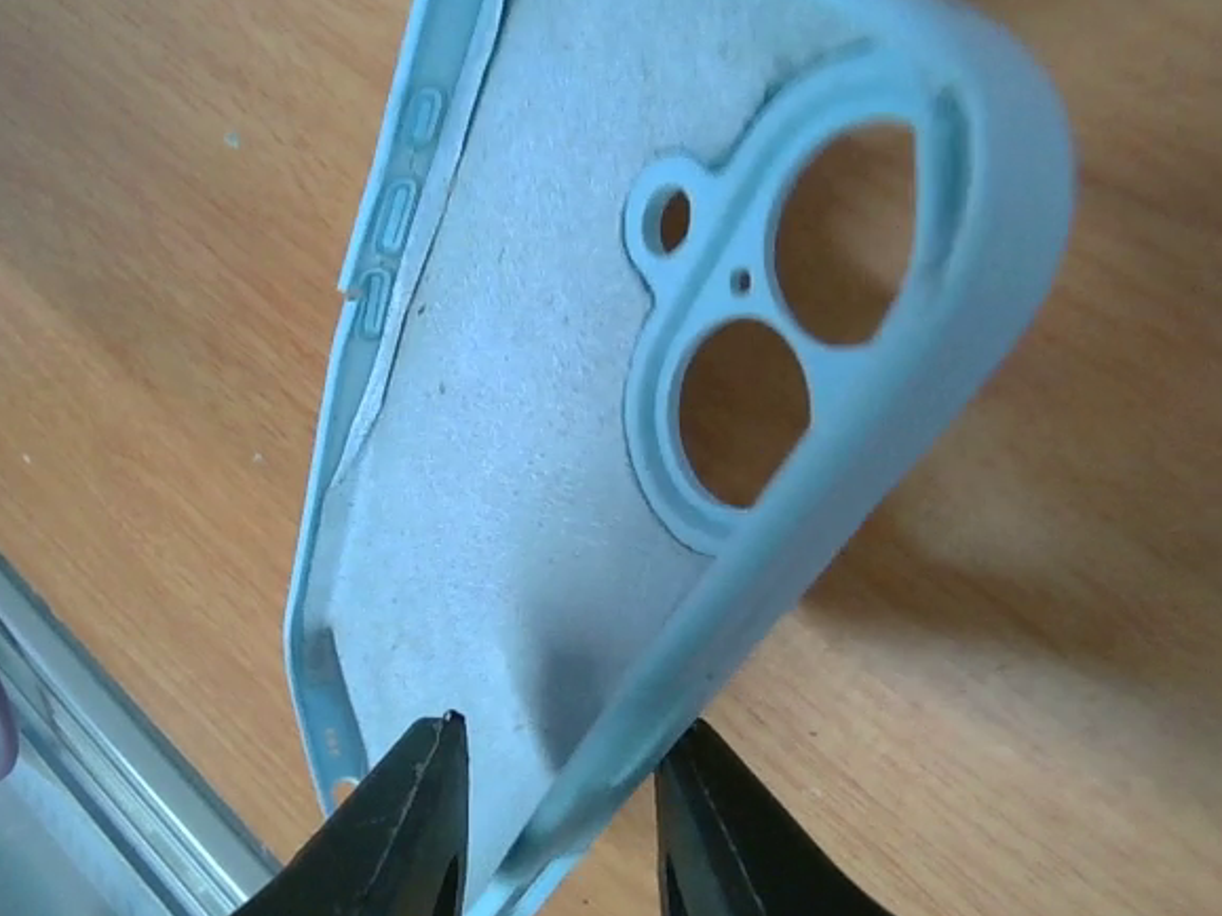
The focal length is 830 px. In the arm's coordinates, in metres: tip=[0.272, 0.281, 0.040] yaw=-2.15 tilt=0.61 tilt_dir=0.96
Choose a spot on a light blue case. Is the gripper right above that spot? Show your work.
Light blue case: pixel (522, 564)
Spot straight below the gripper: (560, 758)
Error right in the image ≈ -0.022 m
Error up in the image ≈ 0.008 m
Image right, in the arm's axes = (cos(yaw), sin(yaw)) = (cos(-2.15), sin(-2.15)) = (-0.547, -0.837)
Image up, in the arm's axes = (-sin(yaw), cos(yaw)) = (0.837, -0.547)
Move = error right × image right + error up × image up = -0.022 × (-0.547, -0.837) + 0.008 × (0.837, -0.547) = (0.019, 0.014) m
Target = tip + move = (0.272, 0.281) + (0.019, 0.014) = (0.291, 0.295) m
Distance to move = √(0.019² + 0.014²) = 0.024 m
Lined up (within 0.02 m)? 0.024 ≥ 0.02, so no
